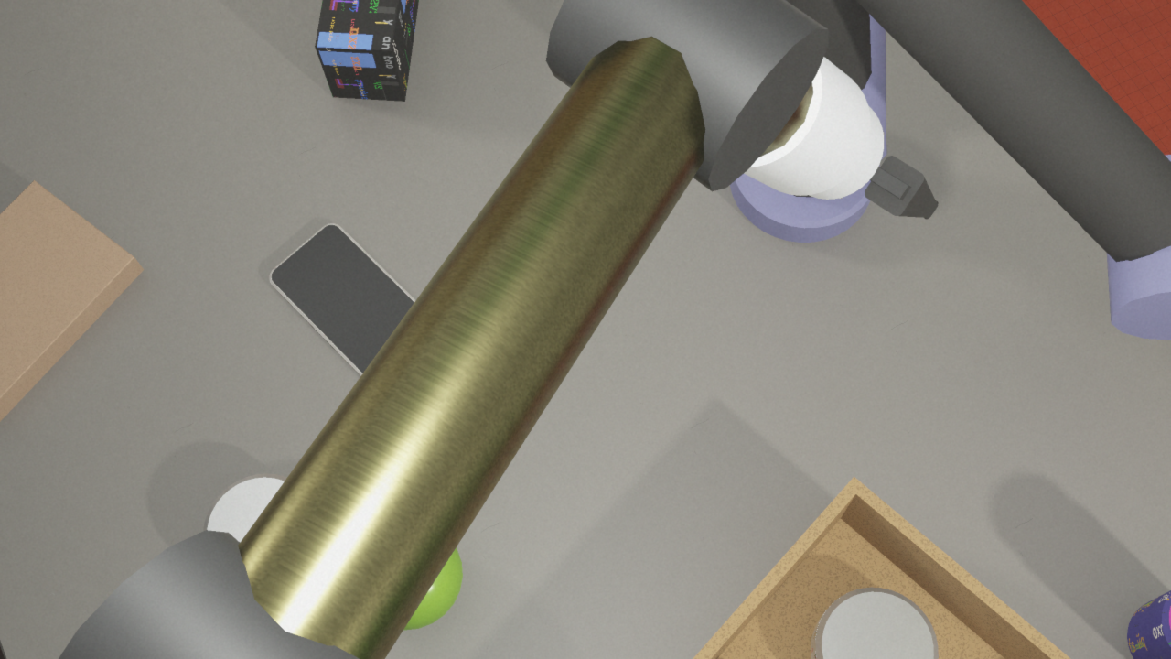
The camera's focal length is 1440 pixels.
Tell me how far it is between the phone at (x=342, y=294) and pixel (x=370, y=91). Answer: 17.8 centimetres.
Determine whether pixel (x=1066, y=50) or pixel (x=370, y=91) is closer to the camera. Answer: Pixel (x=1066, y=50).
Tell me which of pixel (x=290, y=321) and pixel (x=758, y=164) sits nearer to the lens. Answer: Pixel (x=758, y=164).
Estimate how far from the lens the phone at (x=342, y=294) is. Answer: 113.1 centimetres.
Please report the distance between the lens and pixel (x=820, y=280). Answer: 113.7 centimetres.
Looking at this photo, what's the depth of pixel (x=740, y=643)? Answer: 103.4 centimetres.
